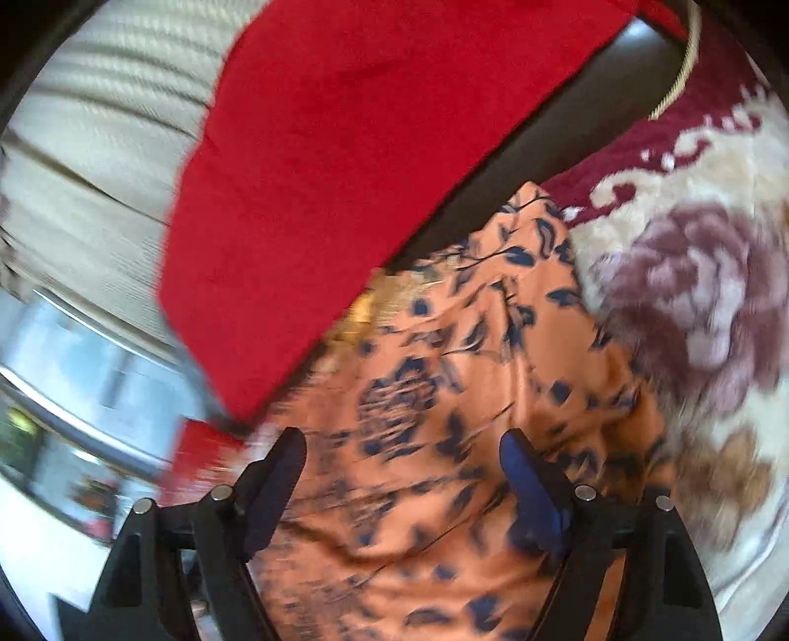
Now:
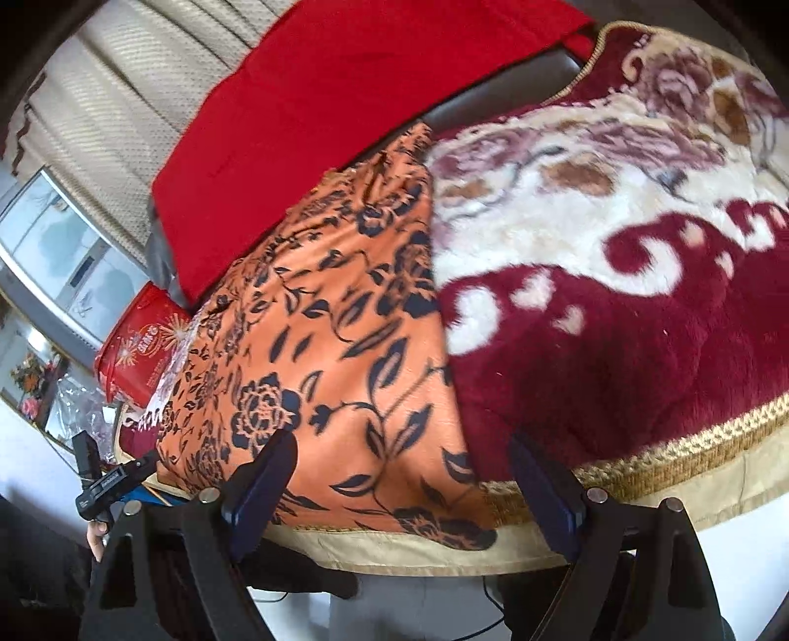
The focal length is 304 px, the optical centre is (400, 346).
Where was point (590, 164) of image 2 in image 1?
out of view
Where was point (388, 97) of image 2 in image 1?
[429, 127]
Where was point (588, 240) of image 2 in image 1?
out of view
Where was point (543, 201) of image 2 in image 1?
out of view
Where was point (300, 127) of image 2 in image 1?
[304, 201]
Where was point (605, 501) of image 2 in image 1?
on the gripper
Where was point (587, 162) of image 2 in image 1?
out of view
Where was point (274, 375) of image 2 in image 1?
out of view
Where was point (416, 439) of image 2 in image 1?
out of view
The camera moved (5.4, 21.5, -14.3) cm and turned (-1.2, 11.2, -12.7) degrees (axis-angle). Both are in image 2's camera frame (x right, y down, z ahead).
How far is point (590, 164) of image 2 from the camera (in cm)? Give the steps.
Match in image 1: out of view, so can't triangulate
Estimated depth ≈ 16.4 cm
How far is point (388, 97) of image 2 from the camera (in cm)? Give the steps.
Match in image 1: (429, 127)
Lens distortion: too large to triangulate
Estimated depth ≈ 41.3 cm
